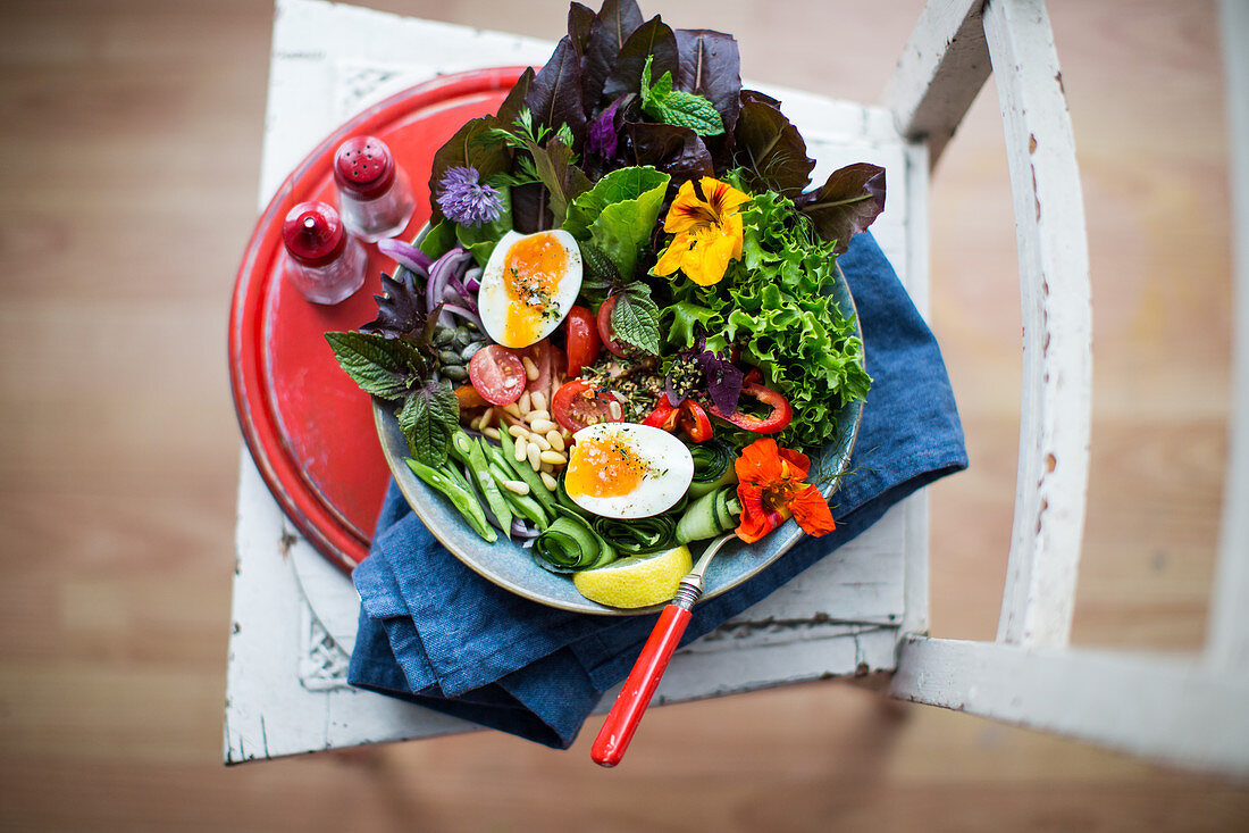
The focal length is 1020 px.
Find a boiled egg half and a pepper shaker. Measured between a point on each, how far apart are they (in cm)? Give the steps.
Boiled egg half: pixel (627, 471), depth ≈ 50.8 cm
Pepper shaker: pixel (371, 189), depth ≈ 53.5 cm
Gap across the image ≈ 19.8 cm
Depth gap = 53.5 - 50.8 = 2.7 cm
Distance = √(gap across the image² + depth gap²) = √(19.8² + 2.7²) = 20.0 cm
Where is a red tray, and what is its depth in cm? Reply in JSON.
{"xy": [294, 346], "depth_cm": 58.1}
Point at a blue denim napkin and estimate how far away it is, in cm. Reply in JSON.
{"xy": [592, 655], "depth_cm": 55.5}
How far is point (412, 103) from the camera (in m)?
0.596
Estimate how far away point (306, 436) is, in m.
0.578
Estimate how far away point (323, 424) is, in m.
0.579
